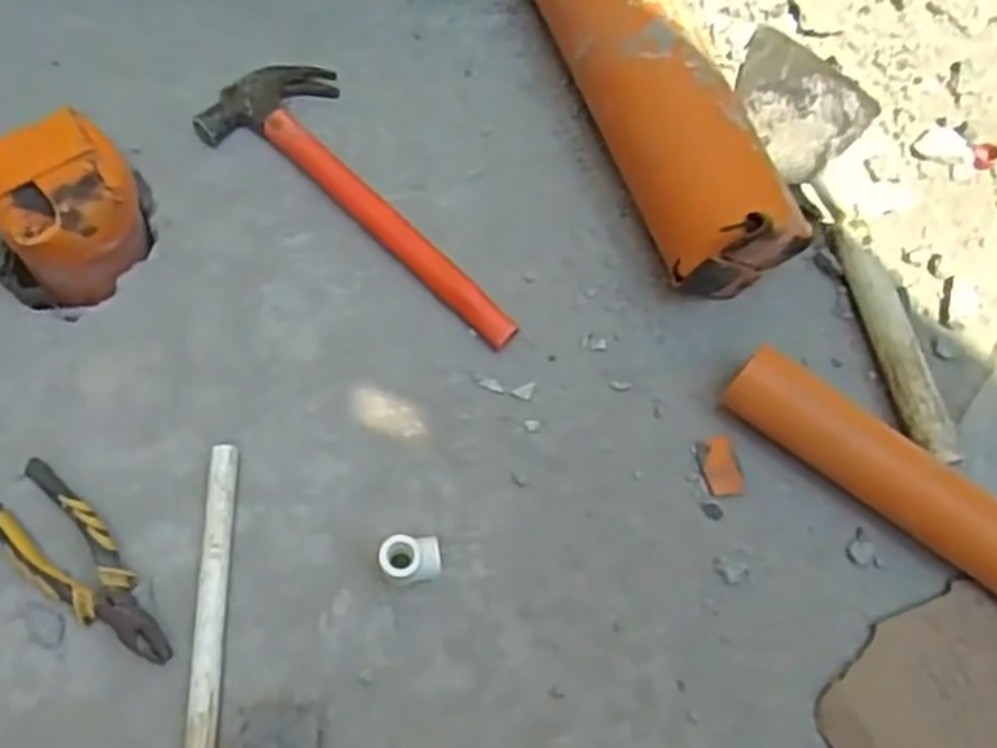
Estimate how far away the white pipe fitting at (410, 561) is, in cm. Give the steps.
Edge pixels: (377, 558), (441, 558)
Real span parallel to the image plane ≈ 4.5 cm
Span in the image = 441 - 377 = 64 px
Focal length ≈ 920 px
Distance from the camera = focal length × real span / span in the image = 920 × 4.5 / 64 = 64.7 cm
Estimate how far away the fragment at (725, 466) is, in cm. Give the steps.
Edge pixels: (711, 437), (730, 496)
Real span parallel to the image plane ≈ 4.8 cm
Span in the image = √((730 - 711)² + (496 - 437)²) = 62 px
Distance from the camera = focal length × real span / span in the image = 920 × 4.8 / 62 = 71.2 cm
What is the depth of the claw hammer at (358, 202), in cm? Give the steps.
Edge pixels: (199, 112), (514, 337)
Real span parallel to the image plane ≈ 32.2 cm
Span in the image = √((514 - 199)² + (337 - 112)²) = 387 px
Distance from the camera = focal length × real span / span in the image = 920 × 32.2 / 387 = 76.5 cm
